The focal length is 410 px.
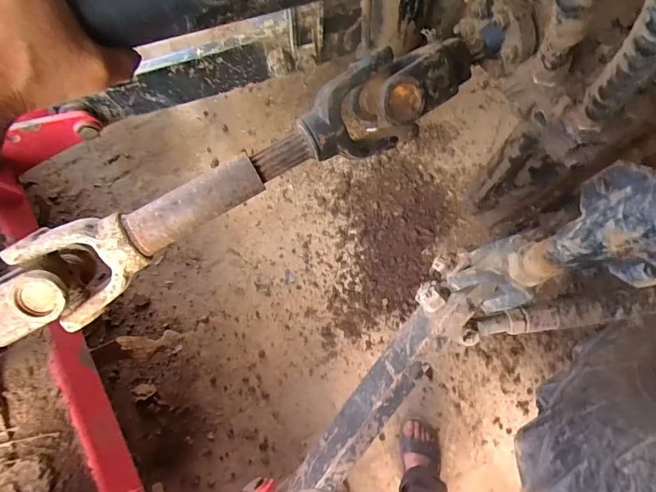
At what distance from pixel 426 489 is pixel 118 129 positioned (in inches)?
65.05

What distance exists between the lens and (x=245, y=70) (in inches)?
37.82

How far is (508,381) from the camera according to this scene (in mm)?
1270

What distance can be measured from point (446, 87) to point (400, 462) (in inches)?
42.67

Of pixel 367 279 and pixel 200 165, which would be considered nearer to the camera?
pixel 367 279

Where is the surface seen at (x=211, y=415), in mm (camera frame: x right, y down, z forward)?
(-365, 530, 1262)

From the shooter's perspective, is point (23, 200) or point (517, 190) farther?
point (23, 200)

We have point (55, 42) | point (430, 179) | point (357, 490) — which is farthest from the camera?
point (430, 179)

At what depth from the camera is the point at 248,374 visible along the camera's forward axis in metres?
1.300

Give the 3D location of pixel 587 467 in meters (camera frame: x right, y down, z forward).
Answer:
(0.383, 0.328, 0.610)

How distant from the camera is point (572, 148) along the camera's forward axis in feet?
1.378

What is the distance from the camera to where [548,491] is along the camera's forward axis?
633 millimetres

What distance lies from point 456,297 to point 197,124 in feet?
4.124

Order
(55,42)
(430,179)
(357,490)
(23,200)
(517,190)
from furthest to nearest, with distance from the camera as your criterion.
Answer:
(430,179) > (357,490) > (23,200) > (517,190) > (55,42)

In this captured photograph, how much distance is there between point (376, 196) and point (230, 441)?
0.928 meters

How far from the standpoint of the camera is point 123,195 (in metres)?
1.528

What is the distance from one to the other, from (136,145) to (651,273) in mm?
1678

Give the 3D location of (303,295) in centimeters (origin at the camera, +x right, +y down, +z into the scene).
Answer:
(-8.3, 16.7, 136.1)

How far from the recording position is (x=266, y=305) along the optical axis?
135.5 centimetres

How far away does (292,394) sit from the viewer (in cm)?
128.2

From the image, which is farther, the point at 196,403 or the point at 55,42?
the point at 196,403

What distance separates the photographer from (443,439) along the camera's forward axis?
1.231 meters

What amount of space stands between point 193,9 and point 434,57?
0.387 metres
